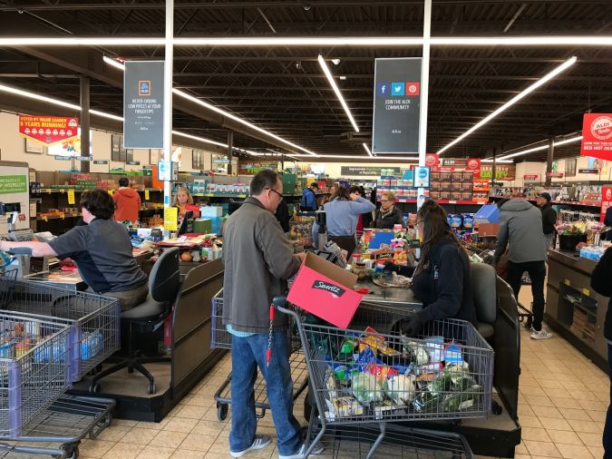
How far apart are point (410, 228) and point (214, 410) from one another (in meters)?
4.50

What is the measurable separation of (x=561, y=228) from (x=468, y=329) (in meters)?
5.79

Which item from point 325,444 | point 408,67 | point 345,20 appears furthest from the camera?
point 345,20

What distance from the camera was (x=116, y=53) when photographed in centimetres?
1334

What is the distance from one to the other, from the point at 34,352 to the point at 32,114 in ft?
64.1

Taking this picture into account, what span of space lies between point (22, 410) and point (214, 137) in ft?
101

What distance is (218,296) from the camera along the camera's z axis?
3.62m

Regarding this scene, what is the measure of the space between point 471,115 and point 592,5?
40.6 ft

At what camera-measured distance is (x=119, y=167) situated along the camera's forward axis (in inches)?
1047

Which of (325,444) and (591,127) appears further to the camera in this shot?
(591,127)

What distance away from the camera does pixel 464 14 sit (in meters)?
10.0

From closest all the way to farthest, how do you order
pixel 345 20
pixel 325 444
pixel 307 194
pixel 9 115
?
pixel 325 444
pixel 345 20
pixel 307 194
pixel 9 115

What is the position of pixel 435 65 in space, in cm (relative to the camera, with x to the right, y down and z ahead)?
(352, -444, 1345)

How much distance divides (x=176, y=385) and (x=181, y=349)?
0.28 metres

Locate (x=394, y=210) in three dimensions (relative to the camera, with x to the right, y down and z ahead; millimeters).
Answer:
(1454, -304, 8102)

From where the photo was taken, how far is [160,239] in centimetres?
538

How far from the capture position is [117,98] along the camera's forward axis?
765 inches

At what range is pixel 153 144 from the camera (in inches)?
230

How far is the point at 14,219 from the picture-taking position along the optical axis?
4.38 meters

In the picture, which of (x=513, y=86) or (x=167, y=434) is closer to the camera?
(x=167, y=434)

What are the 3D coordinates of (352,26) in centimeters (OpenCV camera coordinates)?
(99, -434, 1062)

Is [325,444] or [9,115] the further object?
[9,115]

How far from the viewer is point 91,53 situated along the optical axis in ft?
42.7
